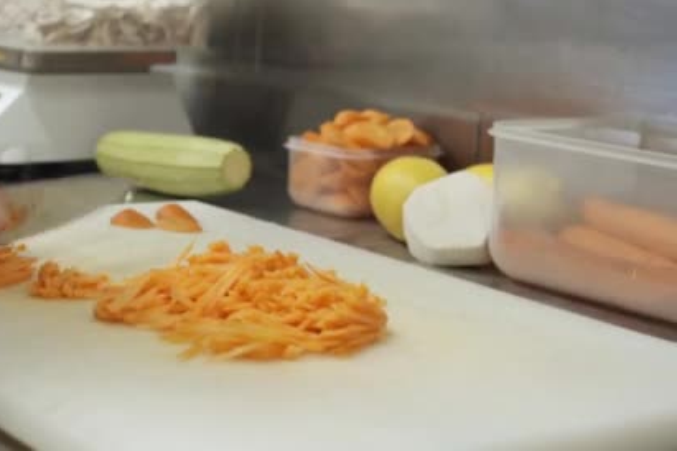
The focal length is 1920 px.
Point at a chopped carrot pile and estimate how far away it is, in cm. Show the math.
Location: (247, 305)
Edge pixels: (102, 295), (386, 315)
Size in the image = sqrt((386 - 102)^2 + (315 - 295)^2) = 285 px
True size: about 21.5 cm
Depth = focal length * true size / size in the image = 1920 * 21.5 / 285 = 144.8 cm
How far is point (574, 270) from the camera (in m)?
1.574
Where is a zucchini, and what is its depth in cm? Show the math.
Location: (175, 163)
Edge pixels: (96, 152), (251, 172)
Size in the image = sqrt((251 - 96)^2 + (172 - 152)^2) = 156 px
True size: about 15.4 cm
Depth = focal length * true size / size in the image = 1920 * 15.4 / 156 = 189.5 cm
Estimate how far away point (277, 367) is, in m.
1.384
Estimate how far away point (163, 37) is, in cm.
205.7
